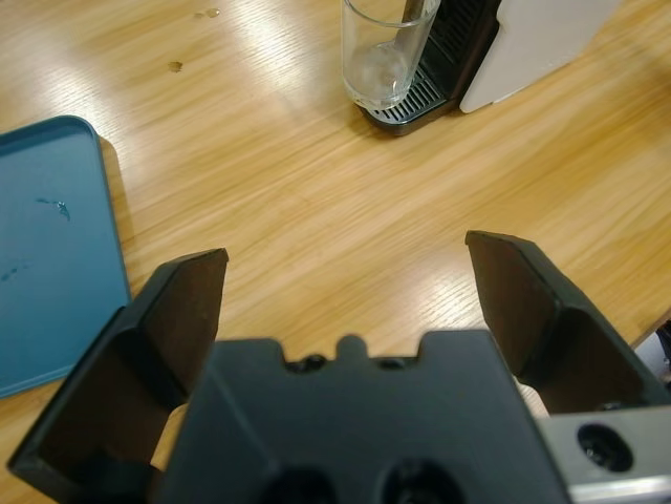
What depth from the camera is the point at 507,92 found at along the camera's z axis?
332 millimetres

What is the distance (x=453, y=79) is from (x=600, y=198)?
0.633ft

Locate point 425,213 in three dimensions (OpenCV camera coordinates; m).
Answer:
(0.079, -0.056, 0.299)

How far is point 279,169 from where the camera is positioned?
0.986ft

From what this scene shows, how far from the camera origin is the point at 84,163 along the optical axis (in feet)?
0.94

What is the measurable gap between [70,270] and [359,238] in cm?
25.1

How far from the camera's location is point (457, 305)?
27.9 cm

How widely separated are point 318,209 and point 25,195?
10.52 inches

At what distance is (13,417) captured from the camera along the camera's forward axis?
23.6cm

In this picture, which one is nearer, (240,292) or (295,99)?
(240,292)

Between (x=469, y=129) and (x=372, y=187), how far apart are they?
12.4cm

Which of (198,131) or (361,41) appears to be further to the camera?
(198,131)

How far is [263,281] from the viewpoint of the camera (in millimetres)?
274

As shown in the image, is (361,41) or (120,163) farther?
(120,163)

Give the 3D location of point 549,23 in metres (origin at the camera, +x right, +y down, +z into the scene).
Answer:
(0.172, -0.206, 0.251)

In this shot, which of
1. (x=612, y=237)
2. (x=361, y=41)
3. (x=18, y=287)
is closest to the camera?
(x=361, y=41)

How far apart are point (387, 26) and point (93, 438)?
0.880 ft

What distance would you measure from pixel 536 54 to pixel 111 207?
0.41m

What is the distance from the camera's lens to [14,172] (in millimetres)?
281

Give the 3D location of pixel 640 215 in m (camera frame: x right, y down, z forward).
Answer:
(0.304, -0.058, 0.312)

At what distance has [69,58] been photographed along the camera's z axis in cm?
31.7

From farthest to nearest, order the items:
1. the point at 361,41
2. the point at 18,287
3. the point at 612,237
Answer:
the point at 612,237
the point at 18,287
the point at 361,41

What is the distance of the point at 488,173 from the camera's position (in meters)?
0.31
